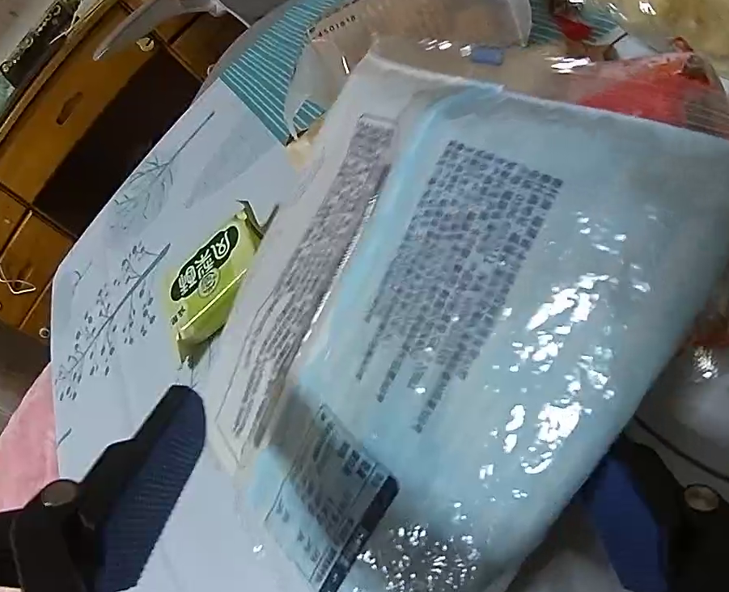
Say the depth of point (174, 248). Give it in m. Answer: The camera is 0.270 meters from point (174, 248).
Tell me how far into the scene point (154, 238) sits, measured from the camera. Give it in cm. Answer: Close to 29.2 centimeters.
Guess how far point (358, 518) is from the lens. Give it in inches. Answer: Approximately 4.2 inches.
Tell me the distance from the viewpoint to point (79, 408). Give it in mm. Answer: Close to 257 millimeters.
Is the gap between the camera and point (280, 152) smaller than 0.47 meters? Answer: yes
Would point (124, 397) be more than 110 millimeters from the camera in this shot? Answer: yes
